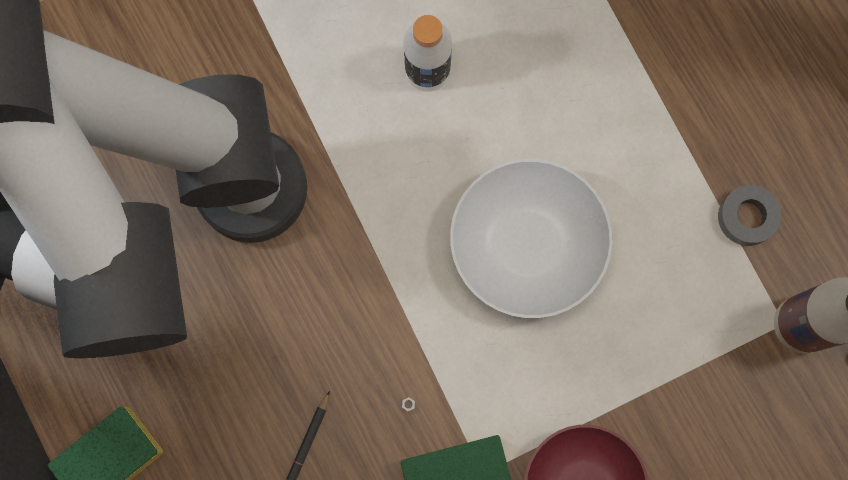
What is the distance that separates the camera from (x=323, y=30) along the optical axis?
126.1 centimetres

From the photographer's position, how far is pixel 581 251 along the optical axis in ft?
3.94

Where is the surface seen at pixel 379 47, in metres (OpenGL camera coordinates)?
(-0.050, 0.215, -1.258)

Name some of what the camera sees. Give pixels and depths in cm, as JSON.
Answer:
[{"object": "bottle", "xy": [427, 54], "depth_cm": 115.1}, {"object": "bowl", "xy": [531, 238], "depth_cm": 121.2}]

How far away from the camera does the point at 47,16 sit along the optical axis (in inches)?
49.85

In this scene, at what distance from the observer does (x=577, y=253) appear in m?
1.20

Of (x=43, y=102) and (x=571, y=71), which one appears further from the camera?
(x=571, y=71)

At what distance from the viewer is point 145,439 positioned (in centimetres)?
114.6

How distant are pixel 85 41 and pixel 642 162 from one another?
63.4 centimetres

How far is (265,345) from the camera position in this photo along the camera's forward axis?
3.925 feet

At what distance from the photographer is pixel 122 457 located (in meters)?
1.14

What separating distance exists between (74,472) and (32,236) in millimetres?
421

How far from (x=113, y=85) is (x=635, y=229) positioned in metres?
0.60

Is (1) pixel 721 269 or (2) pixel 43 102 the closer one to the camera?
(2) pixel 43 102

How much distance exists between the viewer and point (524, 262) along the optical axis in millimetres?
1207

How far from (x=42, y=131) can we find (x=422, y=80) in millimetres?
527

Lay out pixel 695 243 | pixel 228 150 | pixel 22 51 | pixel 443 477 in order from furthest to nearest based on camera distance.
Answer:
pixel 695 243 → pixel 443 477 → pixel 228 150 → pixel 22 51

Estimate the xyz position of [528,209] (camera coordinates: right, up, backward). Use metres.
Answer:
(0.113, 0.033, -1.218)
